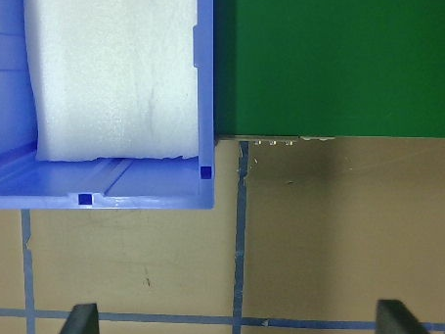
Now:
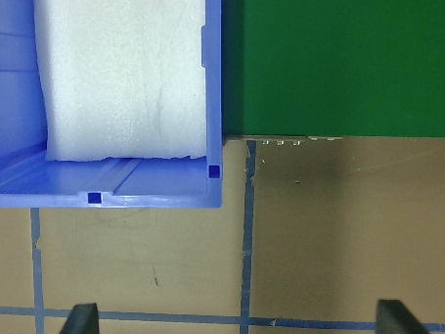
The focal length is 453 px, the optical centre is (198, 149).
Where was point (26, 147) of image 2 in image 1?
[16, 147]
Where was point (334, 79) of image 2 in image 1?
[327, 79]
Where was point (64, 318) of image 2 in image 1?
[59, 319]
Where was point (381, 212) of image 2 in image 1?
[374, 211]
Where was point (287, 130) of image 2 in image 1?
[279, 131]
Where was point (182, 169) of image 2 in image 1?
[174, 170]
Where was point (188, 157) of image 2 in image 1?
[180, 157]
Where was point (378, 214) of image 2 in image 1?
[371, 213]
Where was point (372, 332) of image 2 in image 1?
[367, 332]
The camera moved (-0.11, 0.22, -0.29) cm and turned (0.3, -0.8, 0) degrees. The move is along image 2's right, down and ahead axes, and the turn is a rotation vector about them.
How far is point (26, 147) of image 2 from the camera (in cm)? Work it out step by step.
In image 1: (16, 147)
Lens distortion: small
Corrected for the turn = (16, 147) rotated by (-0.3, 0.8, 0) degrees = (23, 149)
Shift in x = 23 - 26 = -3 px, too small to triangulate
Estimated depth ≈ 43.5 cm
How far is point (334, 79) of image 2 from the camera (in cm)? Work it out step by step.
In image 1: (327, 79)
Lens distortion: small
Corrected for the turn = (327, 79) rotated by (-0.3, 0.8, 0) degrees = (334, 81)
Shift in y = 81 - 79 = 2 px, too small to triangulate
Estimated depth ≈ 39.9 cm
